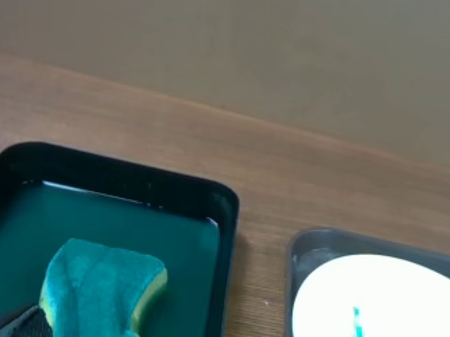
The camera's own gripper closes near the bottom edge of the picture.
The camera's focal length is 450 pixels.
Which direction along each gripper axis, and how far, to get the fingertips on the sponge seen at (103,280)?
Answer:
left 10.5 cm, down 10.8 cm and forward 14.3 cm
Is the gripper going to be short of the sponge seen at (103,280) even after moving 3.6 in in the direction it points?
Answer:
yes
